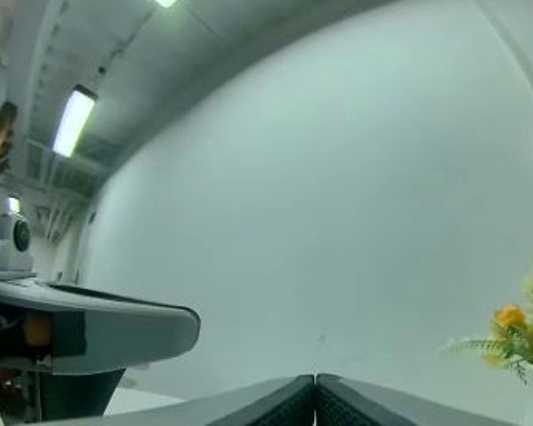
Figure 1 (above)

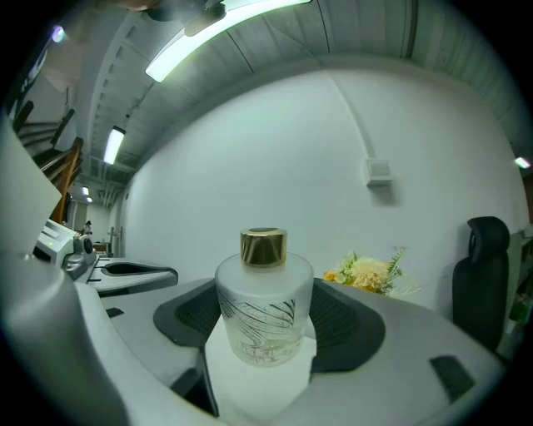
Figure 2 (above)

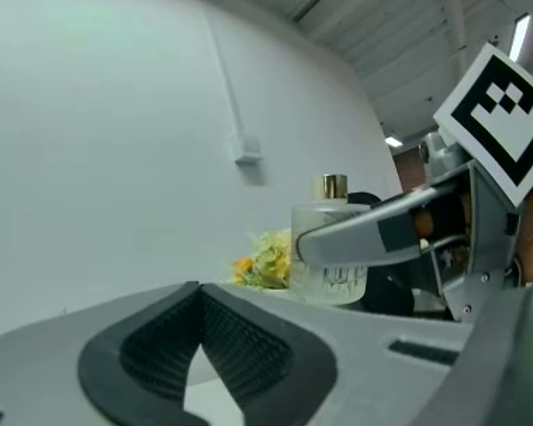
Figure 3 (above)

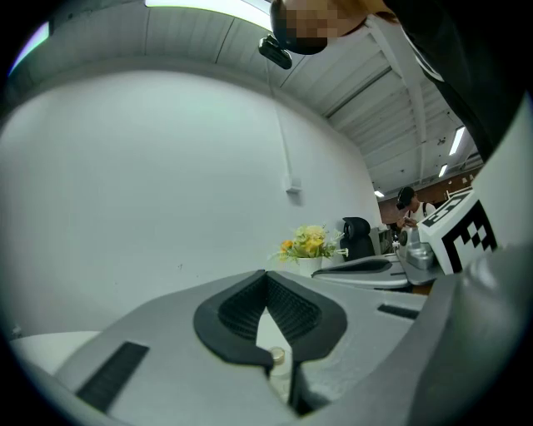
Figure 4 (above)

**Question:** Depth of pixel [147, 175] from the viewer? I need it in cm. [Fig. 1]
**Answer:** about 167.1 cm

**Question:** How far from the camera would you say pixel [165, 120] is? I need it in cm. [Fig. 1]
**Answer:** about 194.8 cm

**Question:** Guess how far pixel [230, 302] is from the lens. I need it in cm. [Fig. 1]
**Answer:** about 67.9 cm

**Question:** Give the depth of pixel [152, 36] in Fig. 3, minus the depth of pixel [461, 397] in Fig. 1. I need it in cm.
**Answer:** 28.7 cm

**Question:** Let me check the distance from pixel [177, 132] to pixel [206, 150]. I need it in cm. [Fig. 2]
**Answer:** about 92.9 cm

